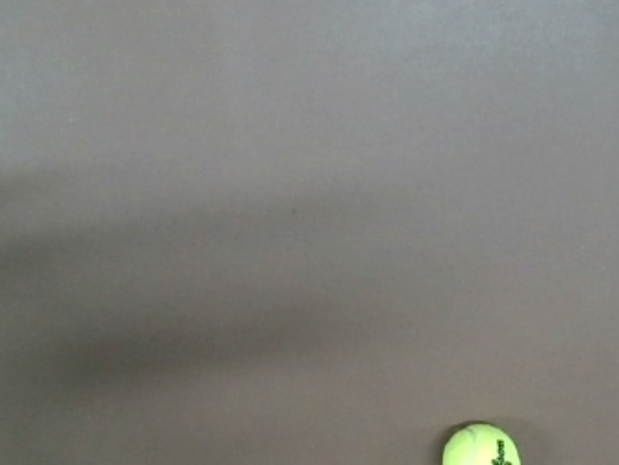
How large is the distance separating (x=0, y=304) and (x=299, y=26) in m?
0.359

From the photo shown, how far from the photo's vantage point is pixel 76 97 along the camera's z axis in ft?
2.017

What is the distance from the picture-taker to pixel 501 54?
0.568 metres

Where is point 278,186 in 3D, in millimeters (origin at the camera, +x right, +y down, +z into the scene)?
(-25, -39, 612)

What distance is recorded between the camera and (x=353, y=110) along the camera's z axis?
0.591 m

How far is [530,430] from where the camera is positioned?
2.079 feet

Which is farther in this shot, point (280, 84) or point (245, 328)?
point (245, 328)

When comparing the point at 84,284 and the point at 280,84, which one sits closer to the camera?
the point at 280,84

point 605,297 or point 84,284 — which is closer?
point 605,297

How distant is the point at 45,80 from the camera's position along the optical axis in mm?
615

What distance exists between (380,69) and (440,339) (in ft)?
0.781

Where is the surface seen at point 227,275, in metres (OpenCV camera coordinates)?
(-0.070, 0.037, 0.634)

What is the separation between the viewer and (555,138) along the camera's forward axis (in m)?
0.576

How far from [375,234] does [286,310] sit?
10.4cm

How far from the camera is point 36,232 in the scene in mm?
644

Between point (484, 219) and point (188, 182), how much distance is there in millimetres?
252

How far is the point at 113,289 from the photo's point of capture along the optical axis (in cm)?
64.8

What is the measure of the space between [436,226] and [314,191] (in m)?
0.108

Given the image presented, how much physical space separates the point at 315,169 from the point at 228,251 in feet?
0.342

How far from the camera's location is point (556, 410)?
24.66 inches

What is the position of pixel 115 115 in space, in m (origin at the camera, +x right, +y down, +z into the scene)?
(-0.159, -0.097, 0.614)
